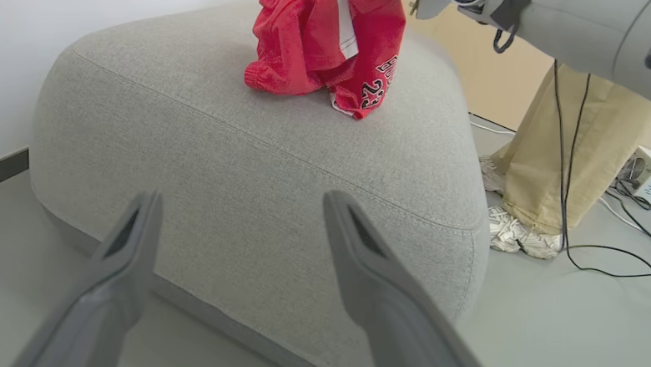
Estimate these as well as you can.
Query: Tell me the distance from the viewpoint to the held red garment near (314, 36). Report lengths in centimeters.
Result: 41.0 cm.
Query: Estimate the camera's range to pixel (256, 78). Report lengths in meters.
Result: 0.422 m.
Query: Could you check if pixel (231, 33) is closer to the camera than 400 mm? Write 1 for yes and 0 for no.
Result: 0
